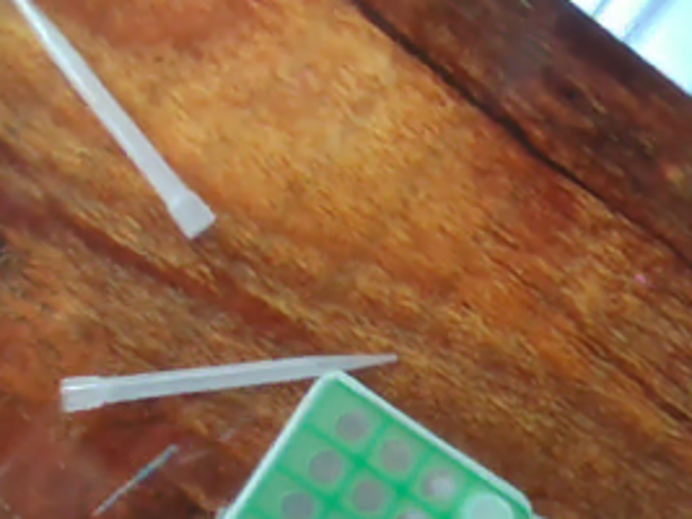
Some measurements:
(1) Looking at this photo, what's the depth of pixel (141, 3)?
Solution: 0.542 meters
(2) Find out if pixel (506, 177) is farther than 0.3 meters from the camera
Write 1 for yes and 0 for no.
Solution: 1
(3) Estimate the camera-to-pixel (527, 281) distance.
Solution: 0.540 meters
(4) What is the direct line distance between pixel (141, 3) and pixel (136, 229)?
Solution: 0.104 meters
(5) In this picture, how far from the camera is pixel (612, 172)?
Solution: 0.548 meters
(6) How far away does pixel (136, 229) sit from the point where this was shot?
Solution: 0.531 meters
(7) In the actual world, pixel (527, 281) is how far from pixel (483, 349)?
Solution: 0.037 meters
